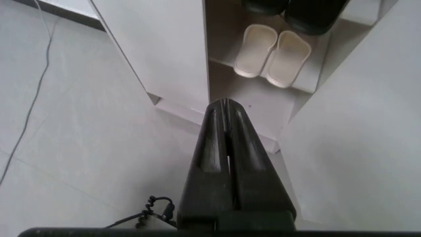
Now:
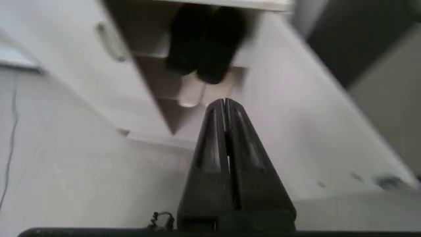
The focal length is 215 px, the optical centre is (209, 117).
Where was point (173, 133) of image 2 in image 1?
hidden
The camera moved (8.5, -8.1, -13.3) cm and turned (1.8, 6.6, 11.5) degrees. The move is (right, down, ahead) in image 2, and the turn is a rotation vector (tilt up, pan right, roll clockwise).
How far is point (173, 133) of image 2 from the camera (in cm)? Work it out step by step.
In image 1: hidden, so can't triangulate
Depth by eye ≈ 95.4 cm
